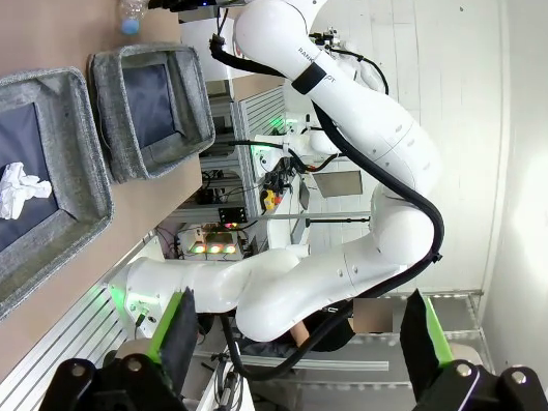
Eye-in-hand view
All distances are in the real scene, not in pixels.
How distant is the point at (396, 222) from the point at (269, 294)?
Approx. 0.29 metres
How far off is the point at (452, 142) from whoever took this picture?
Approx. 3.00 metres
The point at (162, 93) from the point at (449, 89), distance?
Approx. 2.80 metres
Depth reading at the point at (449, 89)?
Approx. 2.84 metres
